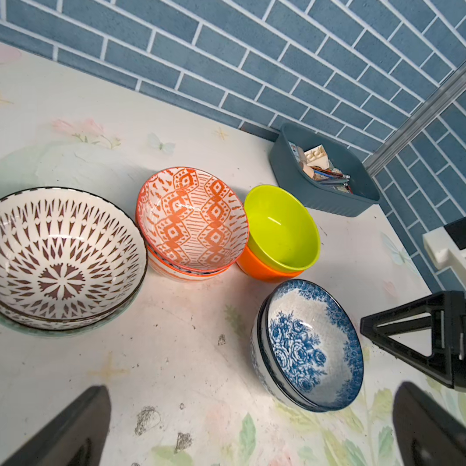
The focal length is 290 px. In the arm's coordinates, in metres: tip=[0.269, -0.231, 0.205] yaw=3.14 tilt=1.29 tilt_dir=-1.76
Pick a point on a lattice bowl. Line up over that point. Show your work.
Lattice bowl: pixel (56, 245)
Spot straight below the gripper: (108, 464)
Offset right in the picture ≈ -0.093 m
Offset up in the picture ≈ 0.135 m
Picture right, in the arm's axes = (cos(yaw), sin(yaw)) = (cos(3.14), sin(3.14)) = (-1.000, 0.002)
Picture up, in the arm's axes = (-sin(yaw), cos(yaw)) = (-0.002, -1.000)
Move = offset right × picture right + offset up × picture up = -0.093 × (-1.000, 0.002) + 0.135 × (-0.002, -1.000) = (0.093, -0.135) m
New position = tip + move = (0.269, -0.231) + (0.093, -0.135) = (0.362, -0.366) m
Length of the move = √(0.093² + (-0.135)²) = 0.164 m
Lined up before moving (within 0.02 m)? 0.164 ≥ 0.02, so no
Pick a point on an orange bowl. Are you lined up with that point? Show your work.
Orange bowl: pixel (248, 262)
Spot straight below the gripper: (108, 464)
Offset right in the picture ≈ 0.093 m
Offset up in the picture ≈ 0.177 m
Picture right, in the arm's axes = (cos(yaw), sin(yaw)) = (cos(3.14), sin(3.14)) = (-1.000, 0.002)
Picture up, in the arm's axes = (-sin(yaw), cos(yaw)) = (-0.002, -1.000)
Move = offset right × picture right + offset up × picture up = 0.093 × (-1.000, 0.002) + 0.177 × (-0.002, -1.000) = (-0.093, -0.177) m
New position = tip + move = (0.269, -0.231) + (-0.093, -0.177) = (0.176, -0.408) m
Length of the move = √((-0.093)² + (-0.177)²) = 0.200 m
Lined up (within 0.02 m)? 0.200 ≥ 0.02, so no
